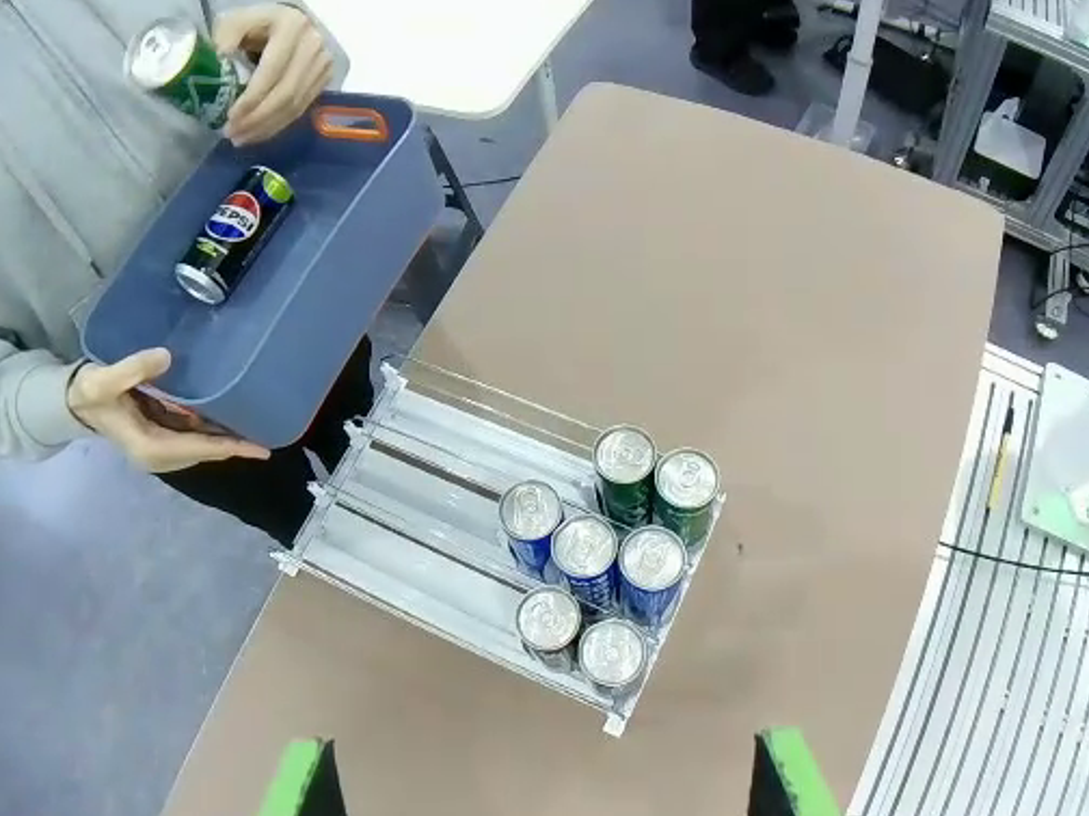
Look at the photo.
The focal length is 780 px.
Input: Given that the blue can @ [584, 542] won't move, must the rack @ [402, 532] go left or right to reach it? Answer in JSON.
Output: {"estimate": "right"}
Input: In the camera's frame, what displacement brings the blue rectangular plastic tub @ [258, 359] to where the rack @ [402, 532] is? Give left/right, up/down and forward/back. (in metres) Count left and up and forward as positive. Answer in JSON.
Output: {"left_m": -0.050, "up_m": -0.124, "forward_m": 0.274}
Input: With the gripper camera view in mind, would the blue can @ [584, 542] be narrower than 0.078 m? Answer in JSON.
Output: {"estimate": true}
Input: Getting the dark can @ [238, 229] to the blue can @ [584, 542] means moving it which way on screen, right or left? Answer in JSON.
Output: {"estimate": "right"}
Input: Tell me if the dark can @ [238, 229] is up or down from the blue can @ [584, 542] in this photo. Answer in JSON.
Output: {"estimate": "up"}
